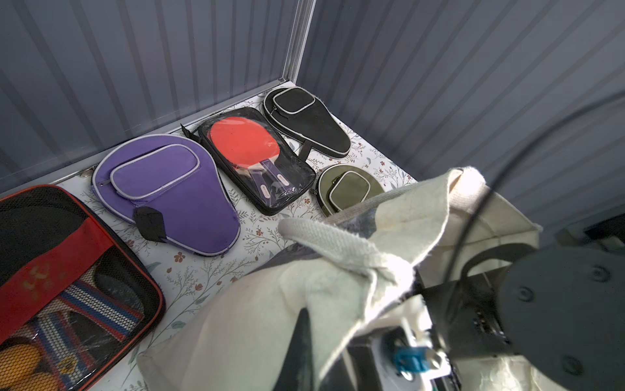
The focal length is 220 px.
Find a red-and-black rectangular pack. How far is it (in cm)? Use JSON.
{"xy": [83, 300], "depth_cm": 28.9}
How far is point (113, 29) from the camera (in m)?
0.339
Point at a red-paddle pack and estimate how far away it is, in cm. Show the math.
Pixel: (252, 153)
Edges: (215, 116), (296, 198)
Apparent size = sqrt((296 - 215)**2 + (198 - 116)**2) = 115 px
Actual size ~ 27.4 cm
Depth = focal length * actual size / apparent size = 220 * 27.4 / 115 = 52.4 cm
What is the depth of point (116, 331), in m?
0.285
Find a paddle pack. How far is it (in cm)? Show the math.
Pixel: (157, 183)
Edges: (116, 147), (235, 240)
Apparent size = sqrt((235 - 116)**2 + (240 - 147)**2) = 151 px
Actual size ~ 27.9 cm
Depth = focal length * actual size / apparent size = 220 * 27.9 / 151 = 40.6 cm
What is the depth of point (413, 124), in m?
0.665
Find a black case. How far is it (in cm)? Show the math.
Pixel: (291, 166)
Edges: (215, 116), (296, 198)
Apparent size = sqrt((296 - 215)**2 + (198 - 116)**2) = 115 px
Actual size ~ 27.5 cm
Depth = focal length * actual size / apparent size = 220 * 27.5 / 115 = 52.6 cm
